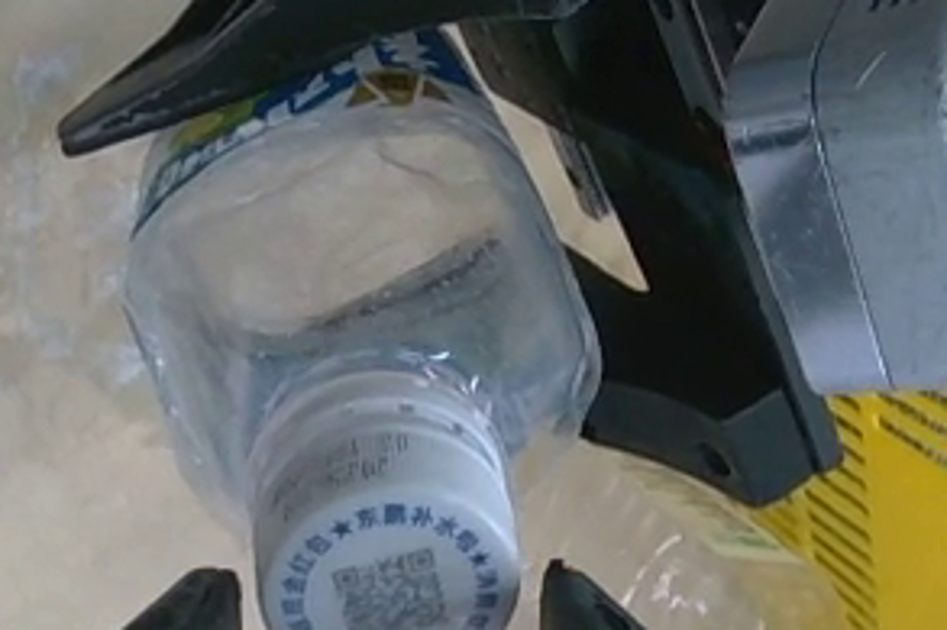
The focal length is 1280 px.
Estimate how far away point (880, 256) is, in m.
0.13
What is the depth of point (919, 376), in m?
0.14
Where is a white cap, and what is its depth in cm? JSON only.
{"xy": [383, 518], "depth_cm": 13.7}
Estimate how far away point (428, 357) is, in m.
0.17
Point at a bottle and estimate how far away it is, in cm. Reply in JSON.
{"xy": [360, 324], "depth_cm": 17.3}
